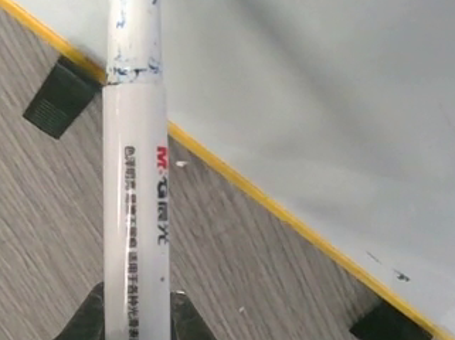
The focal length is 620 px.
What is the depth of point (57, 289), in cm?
22.7
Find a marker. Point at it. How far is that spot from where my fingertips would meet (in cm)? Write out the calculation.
Where the fingertips would meet: at (141, 304), depth ≈ 14.9 cm
Marker: at (133, 122), depth ≈ 9.2 cm
Ahead = object depth − fingertip depth = 9.2 − 14.9 = -5.7 cm
Right of the fingertips ≈ 0.0 cm
Down from the fingertips ≈ -3.4 cm
Total distance = √(ahead² + right² + down²) = √((-5.7)² + 0.0² + (-3.4)²) = 6.6 cm
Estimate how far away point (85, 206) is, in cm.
21.3
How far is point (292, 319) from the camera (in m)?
0.229
